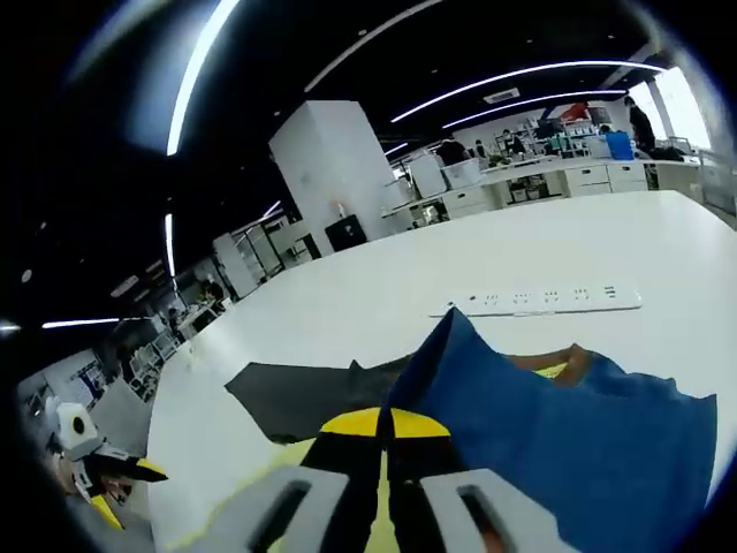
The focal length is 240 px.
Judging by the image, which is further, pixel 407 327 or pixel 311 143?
pixel 311 143

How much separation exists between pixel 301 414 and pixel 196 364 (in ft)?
2.218

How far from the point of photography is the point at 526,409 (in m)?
0.135

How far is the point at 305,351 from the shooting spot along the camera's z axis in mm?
409

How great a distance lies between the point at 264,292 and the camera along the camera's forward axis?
4.309ft

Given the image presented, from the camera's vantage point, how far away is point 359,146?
8.608 ft

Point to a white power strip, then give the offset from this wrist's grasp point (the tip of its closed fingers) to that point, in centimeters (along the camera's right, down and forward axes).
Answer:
(541, 302), offset (18.8, -4.7, 12.9)

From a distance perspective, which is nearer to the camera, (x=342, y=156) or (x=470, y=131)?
(x=342, y=156)

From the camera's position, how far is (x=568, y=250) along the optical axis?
0.325 metres

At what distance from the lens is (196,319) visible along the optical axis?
404.0 centimetres

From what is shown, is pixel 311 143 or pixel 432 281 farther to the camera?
pixel 311 143

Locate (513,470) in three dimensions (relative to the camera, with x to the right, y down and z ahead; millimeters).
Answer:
(86, 115, 112)

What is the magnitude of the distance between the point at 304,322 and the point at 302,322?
0.012 metres

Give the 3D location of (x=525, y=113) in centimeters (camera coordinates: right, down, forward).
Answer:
(354.3, -450.8, 393.7)

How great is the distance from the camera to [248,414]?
0.981 feet

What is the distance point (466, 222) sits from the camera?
0.768 m

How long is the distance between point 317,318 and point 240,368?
218 mm

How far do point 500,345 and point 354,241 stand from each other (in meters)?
2.478

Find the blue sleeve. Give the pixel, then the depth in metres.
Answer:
(553, 438), 0.113 metres
